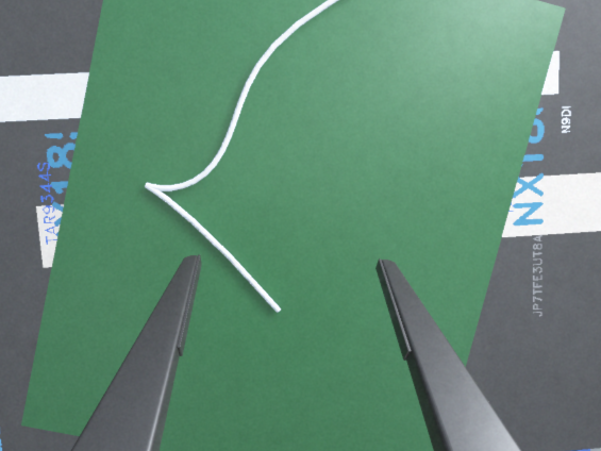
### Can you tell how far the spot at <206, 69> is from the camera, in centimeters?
roughly 22 cm

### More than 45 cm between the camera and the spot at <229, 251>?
no

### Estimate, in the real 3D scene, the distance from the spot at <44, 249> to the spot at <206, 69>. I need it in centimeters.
roughly 16 cm

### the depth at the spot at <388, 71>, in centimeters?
roughly 23 cm

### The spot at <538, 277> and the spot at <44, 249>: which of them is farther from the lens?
the spot at <538, 277>

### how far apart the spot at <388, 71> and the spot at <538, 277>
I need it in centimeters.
roughly 17 cm

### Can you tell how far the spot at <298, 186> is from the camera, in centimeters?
roughly 23 cm

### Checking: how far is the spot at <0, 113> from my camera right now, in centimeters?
roughly 20 cm

